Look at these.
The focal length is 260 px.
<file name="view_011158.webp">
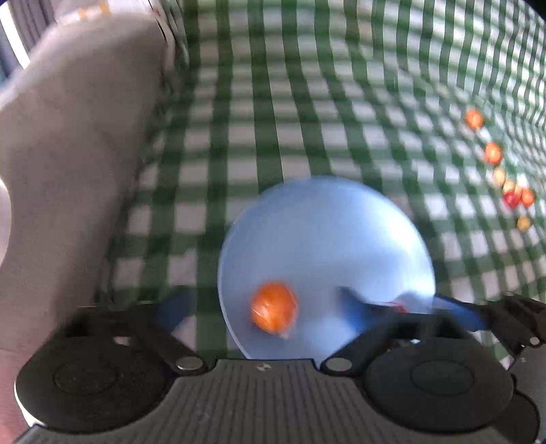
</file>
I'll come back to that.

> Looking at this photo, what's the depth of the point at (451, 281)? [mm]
223 millimetres
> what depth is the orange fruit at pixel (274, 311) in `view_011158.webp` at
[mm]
183 millimetres
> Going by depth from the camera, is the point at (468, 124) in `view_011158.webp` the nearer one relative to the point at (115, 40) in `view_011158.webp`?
no
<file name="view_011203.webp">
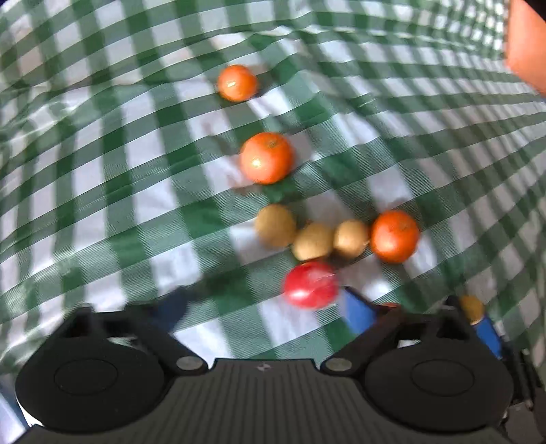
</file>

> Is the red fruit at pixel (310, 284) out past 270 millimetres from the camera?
no
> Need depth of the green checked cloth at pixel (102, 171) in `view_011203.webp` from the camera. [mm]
188 millimetres
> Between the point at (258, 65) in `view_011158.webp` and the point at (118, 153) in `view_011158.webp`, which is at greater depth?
the point at (258, 65) in `view_011158.webp`
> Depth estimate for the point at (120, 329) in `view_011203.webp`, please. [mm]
79 millimetres
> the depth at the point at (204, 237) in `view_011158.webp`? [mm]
238 millimetres
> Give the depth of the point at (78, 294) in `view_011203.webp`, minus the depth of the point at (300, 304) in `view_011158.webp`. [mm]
-59 millimetres
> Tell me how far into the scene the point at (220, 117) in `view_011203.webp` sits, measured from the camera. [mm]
210 millimetres
